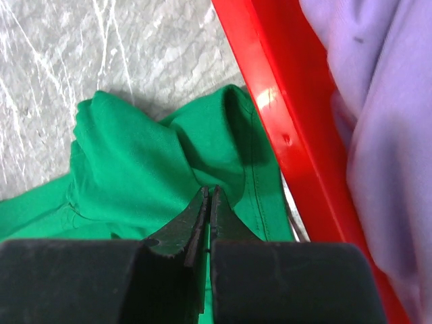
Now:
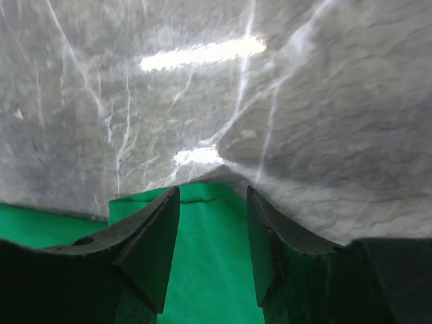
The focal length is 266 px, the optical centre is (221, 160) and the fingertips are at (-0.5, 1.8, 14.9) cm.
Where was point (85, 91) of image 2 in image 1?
[48, 77]
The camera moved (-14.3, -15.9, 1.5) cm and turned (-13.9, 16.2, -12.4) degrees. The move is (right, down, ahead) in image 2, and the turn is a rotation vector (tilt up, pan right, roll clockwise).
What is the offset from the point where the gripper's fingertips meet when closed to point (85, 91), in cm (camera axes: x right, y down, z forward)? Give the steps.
Same point in image 1: (48, 77)
Lens distortion: small
Corrected for the turn = (48, 77) rotated by (13.9, -16.2, 12.4) degrees = (-88, -107)
Parallax in y = -107 - 91 = -198 px
Pixels from centre = -107 - 160 = -267 px
Depth = (focal length × move down - pixels from centre × move ahead) / parallax = (266 × (-15.9) - (-267) × 1.5) / (-198) = (-4229.4 - (-400.5)) / (-198) = -3828.9 / (-198) = 19.3 cm
Right of the camera ≈ -10.0 cm
Down from the camera ≈ -5.1 cm
From the fingertips = (right, down, depth) - fingertips = (-10.0, -5.1, 19.3) - (-0.5, 1.8, 14.9) = (-9.5, -6.9, 4.4) cm
Between the fingers? no
